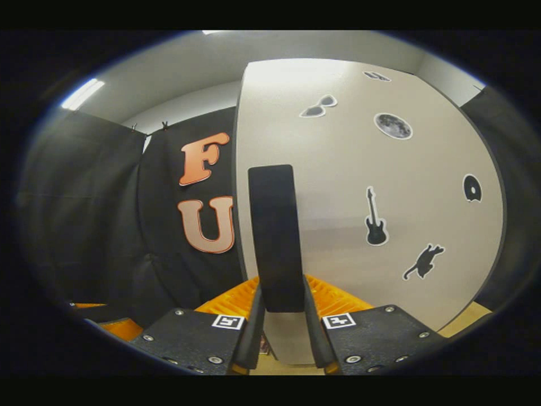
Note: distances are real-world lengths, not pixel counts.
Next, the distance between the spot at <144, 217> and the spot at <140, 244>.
I'd say 20.8 centimeters.
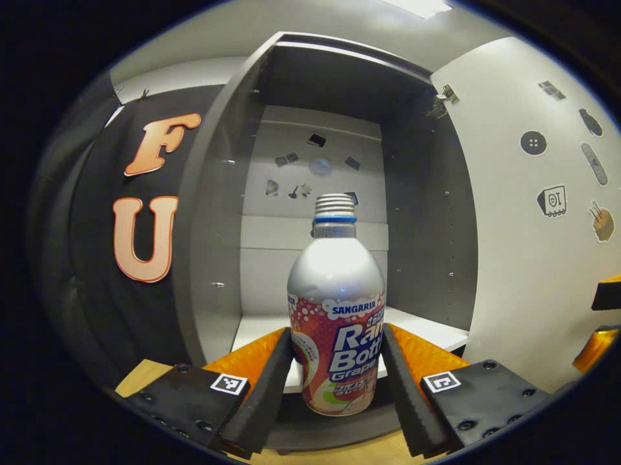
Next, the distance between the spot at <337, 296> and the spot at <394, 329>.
I'd say 6.4 centimeters.
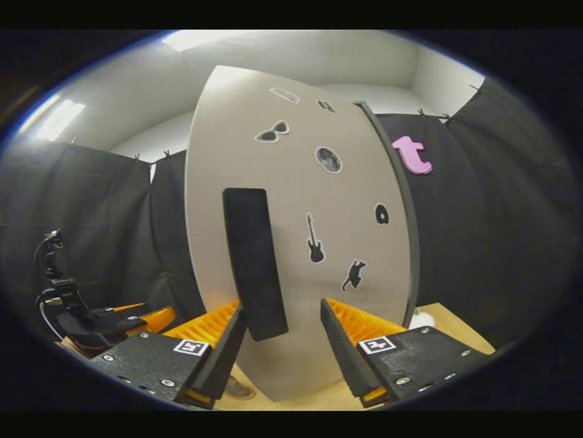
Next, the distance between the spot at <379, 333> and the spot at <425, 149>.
I'd say 125.8 centimeters.
